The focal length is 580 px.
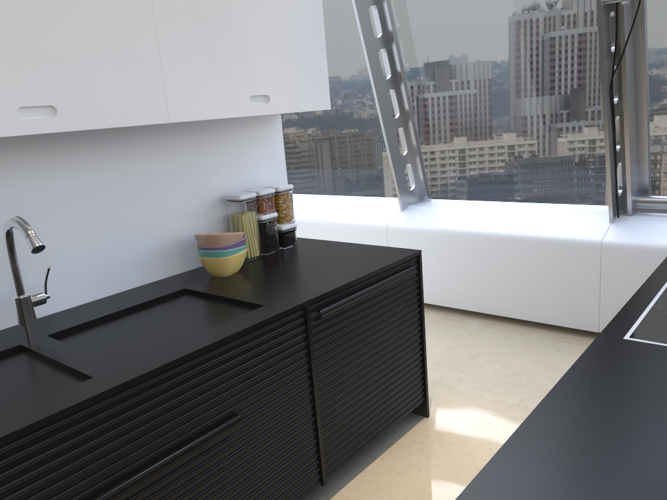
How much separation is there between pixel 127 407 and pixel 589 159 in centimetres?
327

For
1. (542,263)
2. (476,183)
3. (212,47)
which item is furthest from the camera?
(476,183)

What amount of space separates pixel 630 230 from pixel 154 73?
111 inches

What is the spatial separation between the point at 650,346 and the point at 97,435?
1.46m

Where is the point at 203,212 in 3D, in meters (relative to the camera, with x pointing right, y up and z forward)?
(-0.61, 0.18, 2.70)

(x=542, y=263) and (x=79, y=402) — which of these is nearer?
(x=79, y=402)

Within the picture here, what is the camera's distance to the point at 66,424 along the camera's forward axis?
1.45 m

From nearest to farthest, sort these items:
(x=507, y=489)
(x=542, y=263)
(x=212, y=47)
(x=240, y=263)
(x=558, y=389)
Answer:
(x=507, y=489)
(x=558, y=389)
(x=212, y=47)
(x=240, y=263)
(x=542, y=263)

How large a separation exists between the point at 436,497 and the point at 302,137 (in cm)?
361

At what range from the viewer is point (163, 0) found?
206 centimetres

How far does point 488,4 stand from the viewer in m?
3.64

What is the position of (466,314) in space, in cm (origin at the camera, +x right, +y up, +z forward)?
(96, -47, 418)

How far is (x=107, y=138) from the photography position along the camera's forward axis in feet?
7.58

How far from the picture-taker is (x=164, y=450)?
168 centimetres

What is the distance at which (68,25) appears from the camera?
5.96 feet

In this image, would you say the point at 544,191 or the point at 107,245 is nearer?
the point at 107,245

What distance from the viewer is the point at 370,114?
4.62 m

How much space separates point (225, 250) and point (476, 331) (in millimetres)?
2089

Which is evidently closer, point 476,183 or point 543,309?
point 543,309

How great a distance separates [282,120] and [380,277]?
10.4 feet

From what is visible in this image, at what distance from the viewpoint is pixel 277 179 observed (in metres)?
3.05

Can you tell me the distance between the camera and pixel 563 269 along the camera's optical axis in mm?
3598

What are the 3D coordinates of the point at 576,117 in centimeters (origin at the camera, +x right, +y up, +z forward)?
(154, 84, 367)
